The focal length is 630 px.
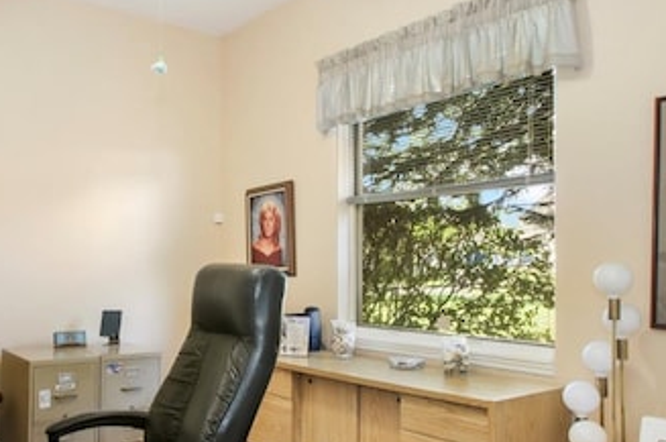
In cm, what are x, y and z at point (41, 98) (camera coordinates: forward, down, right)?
(383, -75, -181)

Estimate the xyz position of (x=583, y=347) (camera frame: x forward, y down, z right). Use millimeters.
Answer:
(2640, 518, 994)

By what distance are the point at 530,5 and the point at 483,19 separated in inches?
8.9

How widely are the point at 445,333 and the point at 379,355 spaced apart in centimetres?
40

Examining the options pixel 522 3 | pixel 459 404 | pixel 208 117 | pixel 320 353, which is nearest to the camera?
pixel 459 404

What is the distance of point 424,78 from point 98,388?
2.37 m

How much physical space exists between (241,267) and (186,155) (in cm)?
261

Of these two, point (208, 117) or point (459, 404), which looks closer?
point (459, 404)

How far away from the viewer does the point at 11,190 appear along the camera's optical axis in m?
3.65

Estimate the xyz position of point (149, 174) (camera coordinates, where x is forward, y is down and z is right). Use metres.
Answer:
(4.28, -0.31, -1.27)

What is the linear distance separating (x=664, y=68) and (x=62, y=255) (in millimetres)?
3271

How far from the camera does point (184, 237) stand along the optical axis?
4.41m

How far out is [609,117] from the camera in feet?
8.78

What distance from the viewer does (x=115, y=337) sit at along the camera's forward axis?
380cm

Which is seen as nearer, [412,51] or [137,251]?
[412,51]

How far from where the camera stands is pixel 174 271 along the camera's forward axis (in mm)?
4333

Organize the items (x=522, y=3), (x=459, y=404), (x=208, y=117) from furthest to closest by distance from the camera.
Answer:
(x=208, y=117)
(x=522, y=3)
(x=459, y=404)

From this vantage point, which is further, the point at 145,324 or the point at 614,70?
the point at 145,324

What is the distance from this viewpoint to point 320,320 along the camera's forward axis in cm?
375

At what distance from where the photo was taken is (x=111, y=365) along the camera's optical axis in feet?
11.1

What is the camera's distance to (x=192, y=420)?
190cm

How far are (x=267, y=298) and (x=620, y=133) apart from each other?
5.21 feet

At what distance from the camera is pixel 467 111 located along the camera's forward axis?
3275 millimetres
